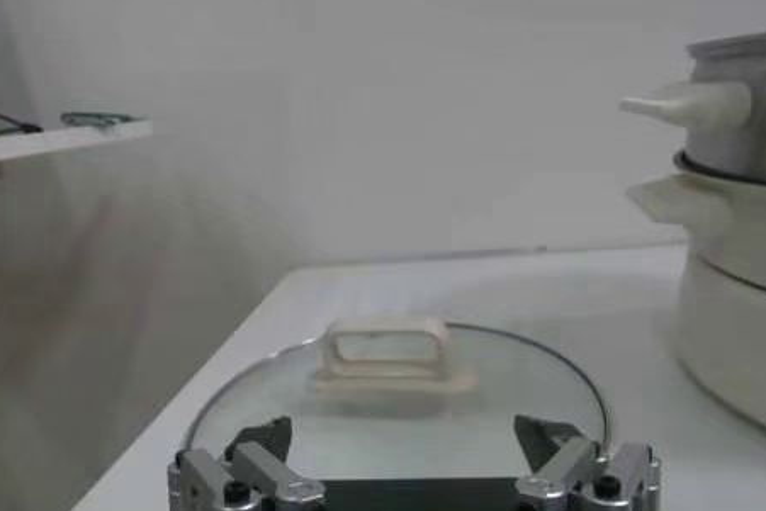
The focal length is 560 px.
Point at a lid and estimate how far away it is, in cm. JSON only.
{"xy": [428, 413], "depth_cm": 38.6}
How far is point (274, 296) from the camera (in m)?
0.66
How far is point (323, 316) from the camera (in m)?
0.58
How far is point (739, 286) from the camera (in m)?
0.32
